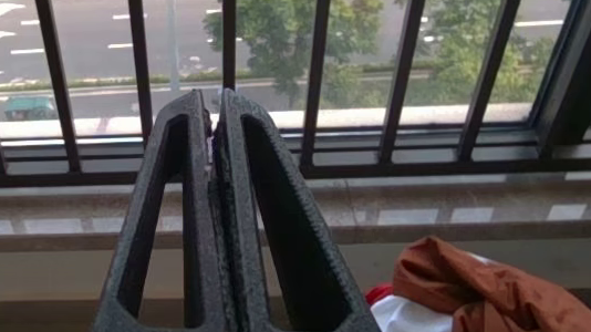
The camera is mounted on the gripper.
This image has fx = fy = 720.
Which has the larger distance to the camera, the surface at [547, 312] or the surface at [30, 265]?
surface at [30, 265]
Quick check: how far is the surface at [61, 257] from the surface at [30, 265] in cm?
5.4
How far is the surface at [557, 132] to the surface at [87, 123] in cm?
70.1
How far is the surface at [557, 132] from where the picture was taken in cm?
113.7
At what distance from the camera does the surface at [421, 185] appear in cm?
111.8
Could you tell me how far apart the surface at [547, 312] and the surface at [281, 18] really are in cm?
49.5
